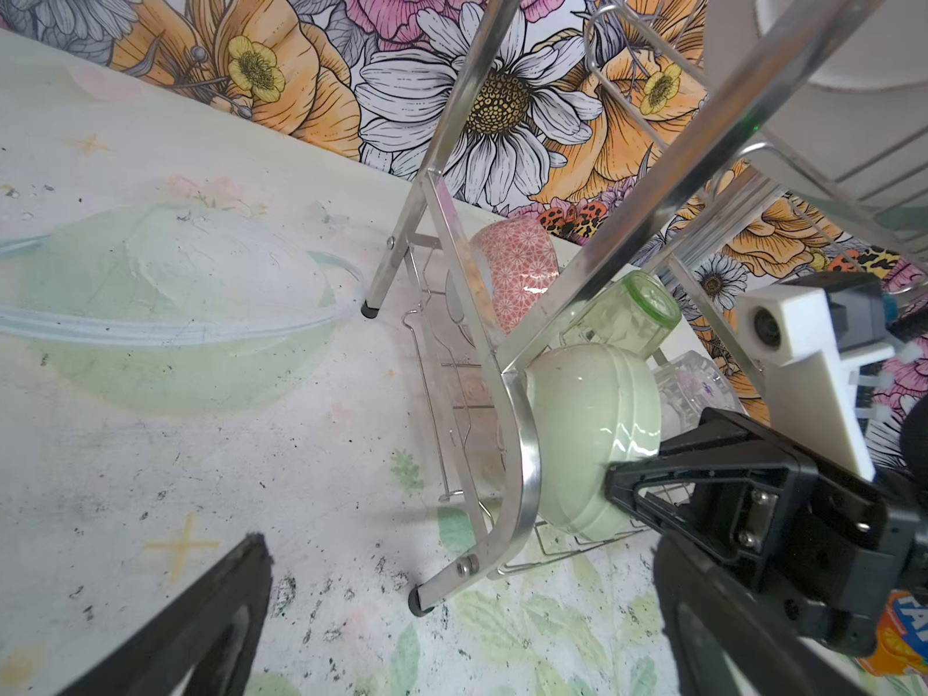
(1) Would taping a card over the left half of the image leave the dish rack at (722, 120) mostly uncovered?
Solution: yes
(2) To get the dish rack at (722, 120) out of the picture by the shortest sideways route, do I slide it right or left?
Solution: right
